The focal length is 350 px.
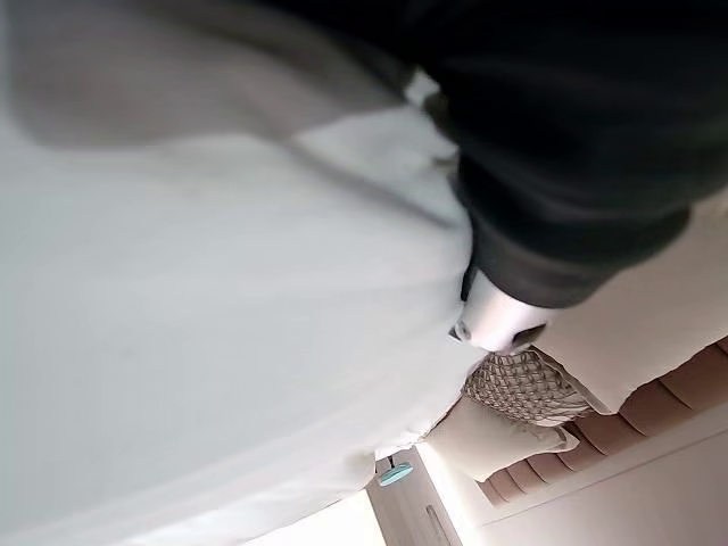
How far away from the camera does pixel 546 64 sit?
115 millimetres

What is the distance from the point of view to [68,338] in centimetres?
13.1

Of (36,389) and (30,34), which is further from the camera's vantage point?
(36,389)

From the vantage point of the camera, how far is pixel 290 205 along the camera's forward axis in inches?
5.75

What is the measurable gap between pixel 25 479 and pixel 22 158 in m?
0.133

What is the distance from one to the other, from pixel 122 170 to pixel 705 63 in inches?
7.19

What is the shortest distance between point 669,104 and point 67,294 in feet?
0.688

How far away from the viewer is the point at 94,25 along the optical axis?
3.99 inches

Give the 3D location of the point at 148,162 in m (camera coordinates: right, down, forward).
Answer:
(-0.075, -0.044, 0.120)

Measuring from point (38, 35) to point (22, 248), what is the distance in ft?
0.205

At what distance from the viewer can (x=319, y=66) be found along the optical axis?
0.442 ft

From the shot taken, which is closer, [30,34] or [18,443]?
[30,34]

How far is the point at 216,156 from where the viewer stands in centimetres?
12.9

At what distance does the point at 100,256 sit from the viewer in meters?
0.126

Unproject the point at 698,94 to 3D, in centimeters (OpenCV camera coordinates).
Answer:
(10.1, -6.1, 10.9)

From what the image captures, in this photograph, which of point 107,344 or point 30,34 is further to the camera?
point 107,344

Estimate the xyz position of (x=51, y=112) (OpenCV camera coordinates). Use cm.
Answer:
(-9.3, -5.2, 10.2)

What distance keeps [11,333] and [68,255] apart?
0.033 m

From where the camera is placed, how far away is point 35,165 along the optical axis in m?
0.106

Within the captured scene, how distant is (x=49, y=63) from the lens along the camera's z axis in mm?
98

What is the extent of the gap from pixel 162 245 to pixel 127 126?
40 mm
